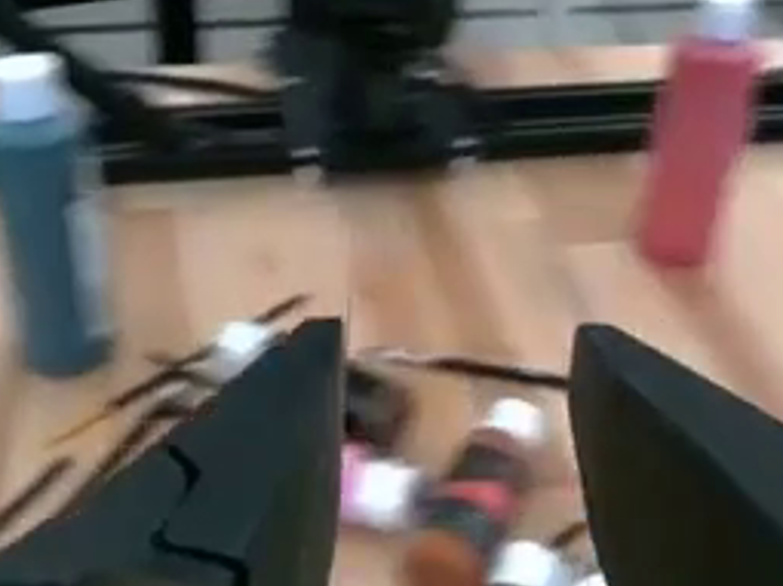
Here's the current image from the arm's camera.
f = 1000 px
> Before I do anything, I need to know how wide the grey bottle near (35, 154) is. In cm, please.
4.4
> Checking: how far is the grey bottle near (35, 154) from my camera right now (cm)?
43.6
